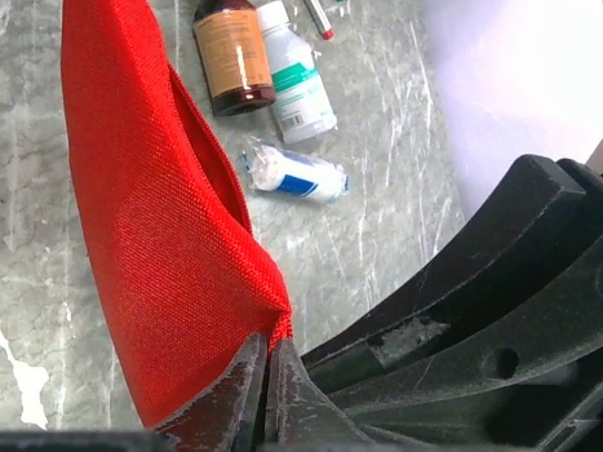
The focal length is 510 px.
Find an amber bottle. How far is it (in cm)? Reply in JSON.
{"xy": [227, 31], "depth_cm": 32.9}
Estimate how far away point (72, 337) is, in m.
0.28
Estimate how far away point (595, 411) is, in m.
0.14
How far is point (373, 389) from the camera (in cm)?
14.5
